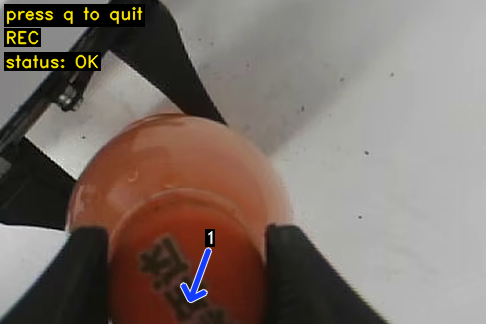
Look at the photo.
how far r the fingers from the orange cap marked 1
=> 0.009 m
